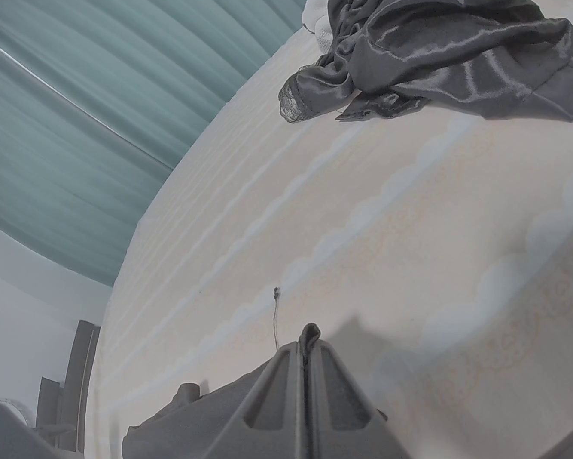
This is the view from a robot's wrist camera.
> Looking at this photo, what's the depth of the spot at pixel [425, 368]?
A: 12.6in B: 1.3in C: 5.9in D: 2.8in
D
> In this picture, how far from the camera is the spot at pixel [225, 203]?
A: 11.6in B: 19.9in C: 34.0in D: 58.3in
A
> So how far away from us is the spot at pixel [121, 201] in this picture?
A: 60.5in B: 36.7in
A
> Camera distance of the spot at pixel [153, 272]?
A: 8.7in B: 17.0in
B
> distance the spot at pixel [468, 118] and the spot at pixel [153, 272]
A: 30.1in B: 42.7in C: 21.2in
C
